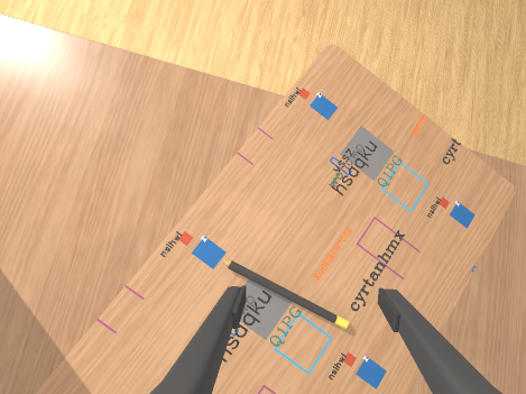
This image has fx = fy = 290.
gripper advance to level with the pen seen at column 286, row 293 (cm) = 10.8
forward end effector travel left to point column 9, row 332 (cm) = 6.9
lateral gap from the jaws to the pen seen at column 286, row 293 (cm; use signs: + is right) = -1.5
